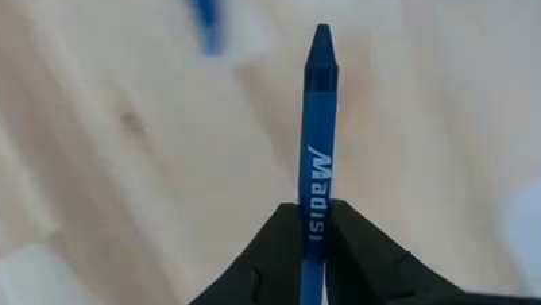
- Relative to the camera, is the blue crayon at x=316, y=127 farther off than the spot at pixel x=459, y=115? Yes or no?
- no
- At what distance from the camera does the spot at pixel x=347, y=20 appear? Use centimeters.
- 18.4 centimeters
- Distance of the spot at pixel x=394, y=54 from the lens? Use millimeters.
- 186 millimeters
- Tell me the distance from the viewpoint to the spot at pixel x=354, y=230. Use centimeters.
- 8.6 centimeters
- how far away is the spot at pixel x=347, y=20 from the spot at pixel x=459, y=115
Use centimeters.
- 6.2 centimeters
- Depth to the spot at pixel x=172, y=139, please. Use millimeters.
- 196 millimeters
